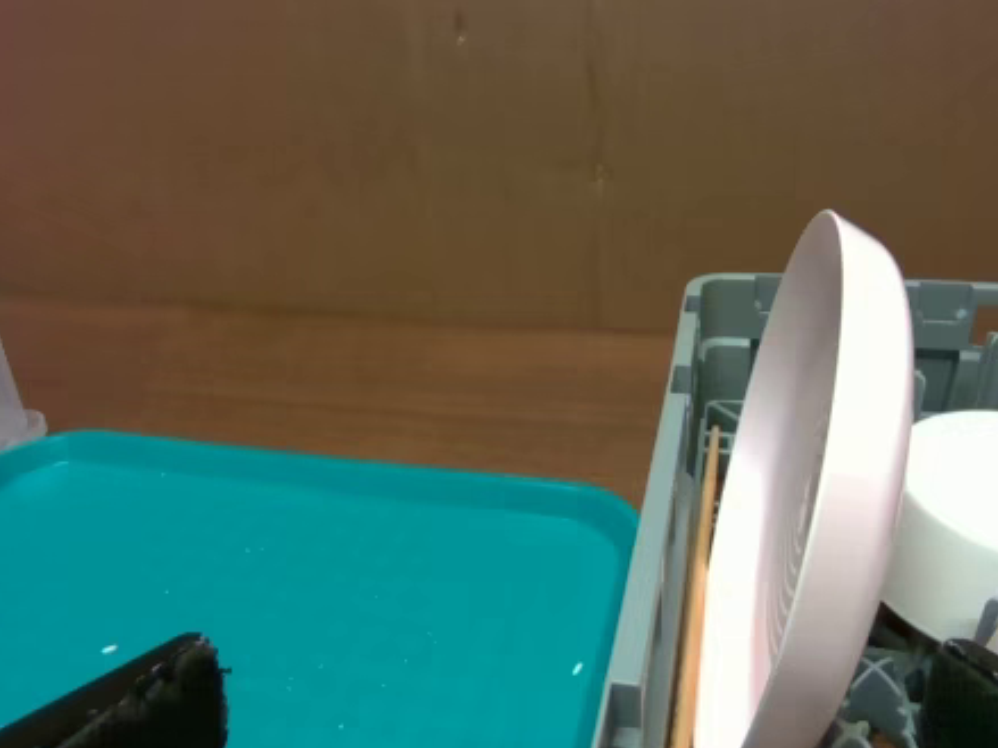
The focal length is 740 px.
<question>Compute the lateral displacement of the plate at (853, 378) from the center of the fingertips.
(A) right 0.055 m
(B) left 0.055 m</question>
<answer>A</answer>
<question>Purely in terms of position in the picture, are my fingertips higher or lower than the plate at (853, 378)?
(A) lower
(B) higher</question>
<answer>A</answer>
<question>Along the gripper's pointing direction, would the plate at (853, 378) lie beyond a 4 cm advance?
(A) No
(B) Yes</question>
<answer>B</answer>
